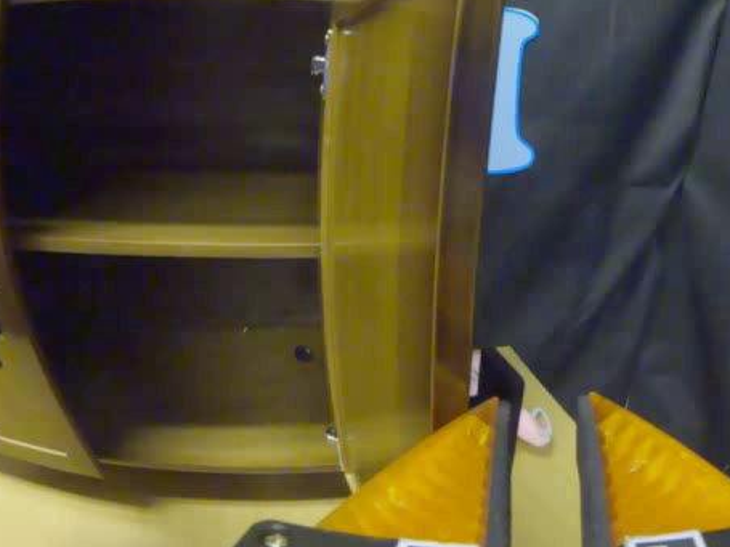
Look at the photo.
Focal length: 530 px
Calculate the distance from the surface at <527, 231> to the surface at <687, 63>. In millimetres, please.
Close to 487 mm.
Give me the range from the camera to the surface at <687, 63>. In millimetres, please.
The surface at <687, 63> sits about 745 mm away.
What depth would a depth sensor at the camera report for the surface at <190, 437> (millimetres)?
I'd estimate 574 mm.
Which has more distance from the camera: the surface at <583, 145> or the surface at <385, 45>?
The surface at <583, 145> is the farther one.
